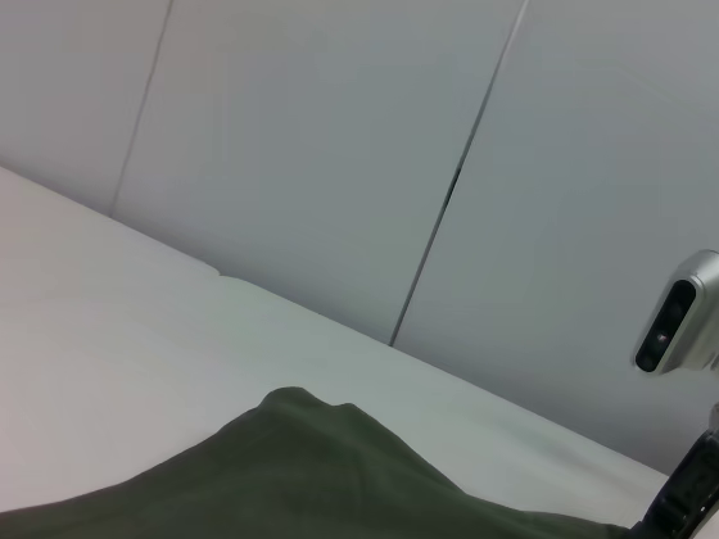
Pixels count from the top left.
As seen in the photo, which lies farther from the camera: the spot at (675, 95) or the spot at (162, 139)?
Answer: The spot at (162, 139)
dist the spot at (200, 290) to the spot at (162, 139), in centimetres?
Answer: 25.9 centimeters
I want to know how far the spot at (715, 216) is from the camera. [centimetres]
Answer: 77.6 centimeters
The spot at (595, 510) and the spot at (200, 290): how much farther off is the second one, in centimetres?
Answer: 18.9 centimeters
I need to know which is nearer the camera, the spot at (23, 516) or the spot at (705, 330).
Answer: The spot at (23, 516)
